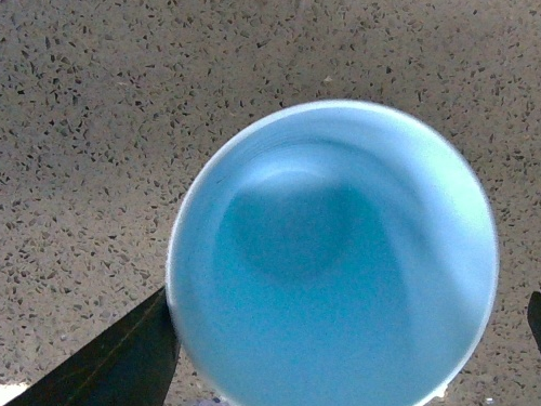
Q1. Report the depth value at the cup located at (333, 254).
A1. Approximately 0.174 metres.

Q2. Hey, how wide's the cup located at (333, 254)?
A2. Maybe 0.071 metres.

